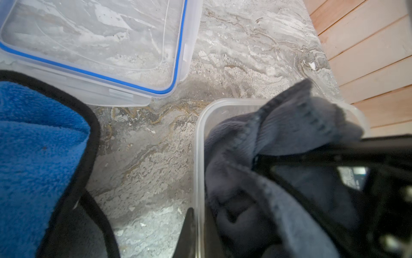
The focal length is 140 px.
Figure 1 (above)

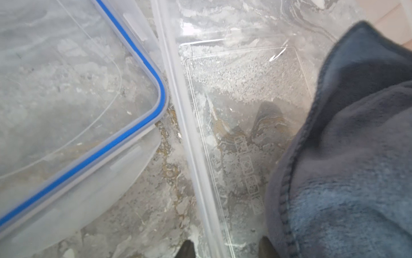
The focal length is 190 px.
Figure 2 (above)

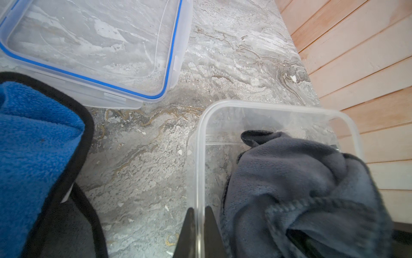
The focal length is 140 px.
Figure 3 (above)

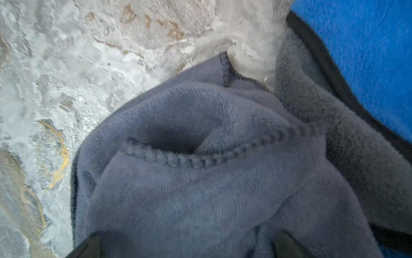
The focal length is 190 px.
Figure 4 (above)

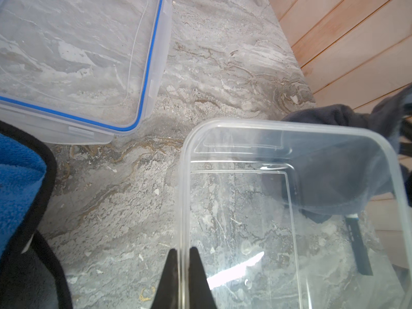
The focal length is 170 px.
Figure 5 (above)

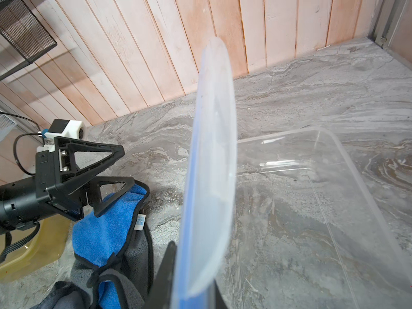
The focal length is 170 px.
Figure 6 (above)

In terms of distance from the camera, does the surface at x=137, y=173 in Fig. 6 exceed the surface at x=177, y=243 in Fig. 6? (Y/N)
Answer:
Y.
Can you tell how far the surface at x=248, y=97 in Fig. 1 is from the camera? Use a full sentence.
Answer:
The z-distance from the camera to the surface at x=248, y=97 in Fig. 1 is 8.3 inches.
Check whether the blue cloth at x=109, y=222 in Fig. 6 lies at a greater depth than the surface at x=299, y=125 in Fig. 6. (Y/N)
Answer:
N.
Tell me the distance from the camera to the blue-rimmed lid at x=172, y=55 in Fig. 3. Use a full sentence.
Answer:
Along the camera's viewing axis, the blue-rimmed lid at x=172, y=55 in Fig. 3 is 7.9 inches out.
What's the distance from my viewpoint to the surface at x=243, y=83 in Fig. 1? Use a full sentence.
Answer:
The camera depth at the surface at x=243, y=83 in Fig. 1 is 8.3 inches.
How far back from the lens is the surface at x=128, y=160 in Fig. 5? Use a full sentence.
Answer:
The depth of the surface at x=128, y=160 in Fig. 5 is 6.7 inches.
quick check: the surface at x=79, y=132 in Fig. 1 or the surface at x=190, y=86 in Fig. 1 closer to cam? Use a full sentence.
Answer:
Of the surface at x=79, y=132 in Fig. 1 and the surface at x=190, y=86 in Fig. 1, the lower depth value goes to the surface at x=79, y=132 in Fig. 1.
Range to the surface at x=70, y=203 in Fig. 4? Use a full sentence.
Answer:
The camera depth at the surface at x=70, y=203 in Fig. 4 is 5.3 inches.
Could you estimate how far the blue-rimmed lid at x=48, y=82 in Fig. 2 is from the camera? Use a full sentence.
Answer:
From the lens, the blue-rimmed lid at x=48, y=82 in Fig. 2 is about 5.3 inches away.
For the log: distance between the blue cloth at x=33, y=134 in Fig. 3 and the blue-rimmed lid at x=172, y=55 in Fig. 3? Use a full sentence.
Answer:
Measured point to point, the blue cloth at x=33, y=134 in Fig. 3 and the blue-rimmed lid at x=172, y=55 in Fig. 3 are 6.4 inches apart.
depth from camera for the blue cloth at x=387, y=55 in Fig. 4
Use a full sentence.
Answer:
Measured from the camera, the blue cloth at x=387, y=55 in Fig. 4 is 4.9 inches away.
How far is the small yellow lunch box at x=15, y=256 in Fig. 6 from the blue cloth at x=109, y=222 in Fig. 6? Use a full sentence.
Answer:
The distance of the small yellow lunch box at x=15, y=256 in Fig. 6 from the blue cloth at x=109, y=222 in Fig. 6 is about 7.2 inches.
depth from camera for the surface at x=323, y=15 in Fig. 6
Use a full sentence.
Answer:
The surface at x=323, y=15 in Fig. 6 has a depth from the camera of 16.9 inches.
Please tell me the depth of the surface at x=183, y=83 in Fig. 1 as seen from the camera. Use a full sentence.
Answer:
From the lens, the surface at x=183, y=83 in Fig. 1 is about 6.8 inches away.
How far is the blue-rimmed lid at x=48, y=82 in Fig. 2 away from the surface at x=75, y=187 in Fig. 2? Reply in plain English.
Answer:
Straight-line distance, the blue-rimmed lid at x=48, y=82 in Fig. 2 to the surface at x=75, y=187 in Fig. 2: 2.5 inches.
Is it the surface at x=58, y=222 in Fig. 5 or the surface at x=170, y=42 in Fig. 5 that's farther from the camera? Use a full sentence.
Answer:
Out of the surface at x=58, y=222 in Fig. 5 and the surface at x=170, y=42 in Fig. 5, the one further from the camera is the surface at x=170, y=42 in Fig. 5.
